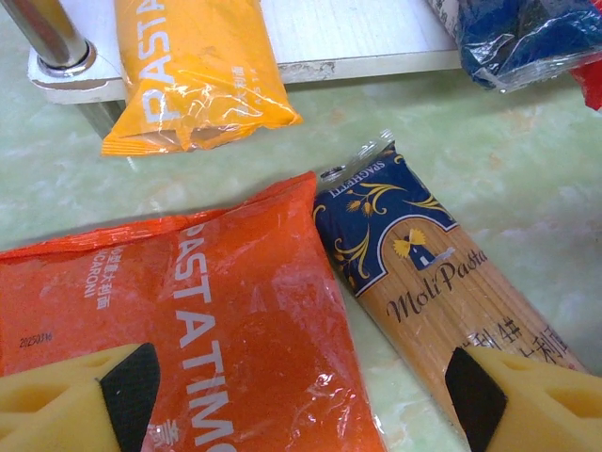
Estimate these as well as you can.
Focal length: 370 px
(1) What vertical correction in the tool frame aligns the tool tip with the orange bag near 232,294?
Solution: The gripper should go 3.1 centimetres down.
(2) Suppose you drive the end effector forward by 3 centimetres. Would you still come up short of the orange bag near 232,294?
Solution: yes
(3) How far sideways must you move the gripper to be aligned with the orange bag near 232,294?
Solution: 3.2 centimetres left, approximately.
